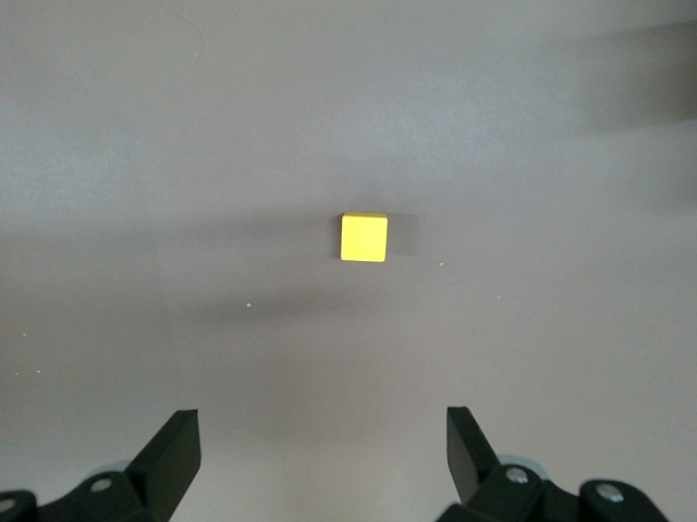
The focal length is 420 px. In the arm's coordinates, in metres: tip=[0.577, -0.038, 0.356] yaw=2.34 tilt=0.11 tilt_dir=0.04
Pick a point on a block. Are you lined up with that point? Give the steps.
Block: at (364, 238)
Going straight down, the gripper lands at: (359, 260)
Error right in the picture ≈ 0.006 m
Error up in the picture ≈ 0.025 m
Picture right, in the arm's axes = (cos(yaw), sin(yaw)) = (cos(2.34), sin(2.34)) = (-0.696, 0.718)
Picture up, in the arm's axes = (-sin(yaw), cos(yaw)) = (-0.718, -0.696)
Move = error right × picture right + error up × picture up = 0.006 × (-0.696, 0.718) + 0.025 × (-0.718, -0.696) = (-0.022, -0.013) m
Goal = tip + move = (0.577, -0.038) + (-0.022, -0.013) = (0.555, -0.051) m
Length of the move = √((-0.022)² + (-0.013)²) = 0.026 m
Lined up (within 0.02 m)? 0.026 ≥ 0.02, so no
